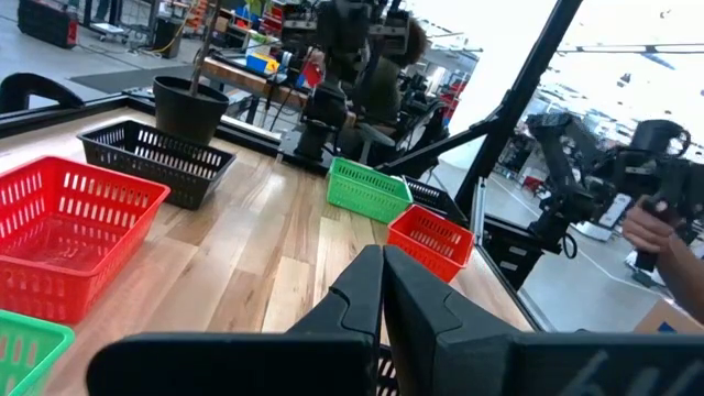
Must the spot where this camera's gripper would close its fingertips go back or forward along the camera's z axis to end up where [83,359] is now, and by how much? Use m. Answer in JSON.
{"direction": "forward", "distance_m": 0.136}

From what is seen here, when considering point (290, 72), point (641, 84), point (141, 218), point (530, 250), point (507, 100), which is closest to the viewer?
point (141, 218)

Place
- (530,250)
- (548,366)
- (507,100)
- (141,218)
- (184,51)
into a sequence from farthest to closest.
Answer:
(184,51), (530,250), (507,100), (141,218), (548,366)

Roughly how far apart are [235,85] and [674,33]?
4.564 metres

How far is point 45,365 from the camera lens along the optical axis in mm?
192

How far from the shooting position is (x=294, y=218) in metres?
0.551

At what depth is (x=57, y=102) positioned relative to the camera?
1.840 ft

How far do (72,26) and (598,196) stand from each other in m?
4.416

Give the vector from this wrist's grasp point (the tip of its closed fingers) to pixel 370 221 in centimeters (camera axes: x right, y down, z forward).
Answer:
(1.8, 1.8, 53.6)

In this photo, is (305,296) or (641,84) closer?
(305,296)

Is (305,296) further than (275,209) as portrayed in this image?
No

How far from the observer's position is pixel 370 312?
64mm

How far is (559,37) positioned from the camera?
2.241 feet

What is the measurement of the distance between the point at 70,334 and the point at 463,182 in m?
0.773

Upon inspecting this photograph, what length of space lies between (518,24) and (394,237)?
12.647 feet

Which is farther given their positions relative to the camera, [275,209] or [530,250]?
[530,250]

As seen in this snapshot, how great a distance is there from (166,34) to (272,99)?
387.4 cm

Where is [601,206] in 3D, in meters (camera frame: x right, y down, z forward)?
(0.543, 0.012, 0.776)

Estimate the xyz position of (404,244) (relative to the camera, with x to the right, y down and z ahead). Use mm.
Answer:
(70, 62, 502)

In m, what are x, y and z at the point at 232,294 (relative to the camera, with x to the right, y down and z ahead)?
(-0.122, 0.093, 0.355)

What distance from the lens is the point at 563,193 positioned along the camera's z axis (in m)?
0.826

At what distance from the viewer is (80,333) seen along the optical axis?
261mm

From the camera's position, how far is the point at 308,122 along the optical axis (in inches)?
29.61

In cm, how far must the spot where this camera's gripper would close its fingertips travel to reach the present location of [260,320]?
26.7

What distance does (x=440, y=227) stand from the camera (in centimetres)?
61.9

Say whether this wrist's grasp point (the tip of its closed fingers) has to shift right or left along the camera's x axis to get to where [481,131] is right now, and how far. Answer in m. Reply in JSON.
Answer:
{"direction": "right", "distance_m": 0.273}

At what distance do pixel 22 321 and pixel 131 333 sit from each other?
0.275ft
